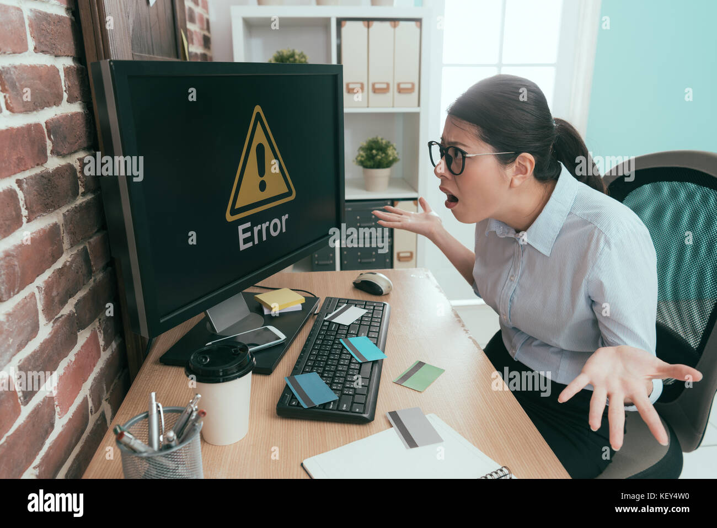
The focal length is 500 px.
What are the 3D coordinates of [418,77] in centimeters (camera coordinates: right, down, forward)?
(27, -84, 225)

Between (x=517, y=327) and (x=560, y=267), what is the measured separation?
0.64 ft

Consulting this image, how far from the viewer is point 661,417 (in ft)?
3.60

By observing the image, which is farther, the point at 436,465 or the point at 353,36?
the point at 353,36

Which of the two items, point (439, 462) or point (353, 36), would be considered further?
point (353, 36)

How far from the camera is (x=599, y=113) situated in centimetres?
283

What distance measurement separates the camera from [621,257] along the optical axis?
98 centimetres

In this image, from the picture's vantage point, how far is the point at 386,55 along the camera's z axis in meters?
2.19

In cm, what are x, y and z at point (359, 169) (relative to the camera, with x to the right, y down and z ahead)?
(1, -51, 272)

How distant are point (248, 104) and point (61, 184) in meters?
0.37

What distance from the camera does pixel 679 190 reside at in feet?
3.51

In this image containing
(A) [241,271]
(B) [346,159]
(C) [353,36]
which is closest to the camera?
(A) [241,271]

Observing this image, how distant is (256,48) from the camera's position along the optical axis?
96.7 inches

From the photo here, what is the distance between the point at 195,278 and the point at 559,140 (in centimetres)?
90

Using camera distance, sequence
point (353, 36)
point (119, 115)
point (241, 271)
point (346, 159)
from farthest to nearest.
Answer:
point (346, 159), point (353, 36), point (241, 271), point (119, 115)

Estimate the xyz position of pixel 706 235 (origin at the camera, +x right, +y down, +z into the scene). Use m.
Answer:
(0.71, -0.06, 1.02)

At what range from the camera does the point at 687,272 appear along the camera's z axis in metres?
1.06

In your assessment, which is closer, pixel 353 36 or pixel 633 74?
pixel 353 36

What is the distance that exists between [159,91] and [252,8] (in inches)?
61.7

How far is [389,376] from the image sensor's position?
93cm

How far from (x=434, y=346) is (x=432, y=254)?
201 cm

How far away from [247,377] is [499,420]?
1.33ft

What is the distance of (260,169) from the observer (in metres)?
1.02
